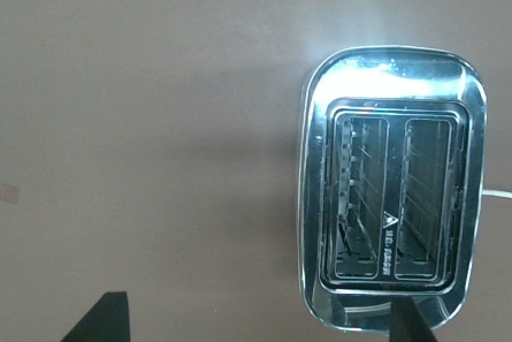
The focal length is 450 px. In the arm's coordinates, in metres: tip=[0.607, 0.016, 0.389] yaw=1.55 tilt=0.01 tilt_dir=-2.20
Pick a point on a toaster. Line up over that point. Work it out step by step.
Toaster: at (391, 188)
Where the gripper would land: (282, 155)
Offset right in the image: about 0.096 m
Offset up in the image: about -0.004 m
Image right, in the arm's axes = (cos(yaw), sin(yaw)) = (cos(1.55), sin(1.55)) = (0.021, 1.000)
Image up, in the arm's axes = (-sin(yaw), cos(yaw)) = (-1.000, 0.021)
Move = offset right * image right + offset up * image up = 0.096 * (0.021, 1.000) + (-0.004) * (-1.000, 0.021) = (0.006, 0.096) m
New position = tip + move = (0.607, 0.016) + (0.006, 0.096) = (0.613, 0.112) m
Length of the move = sqrt(0.006^2 + 0.096^2) = 0.096 m
Lined up before moving (within 0.02 m)? 0.096 >= 0.02, so no
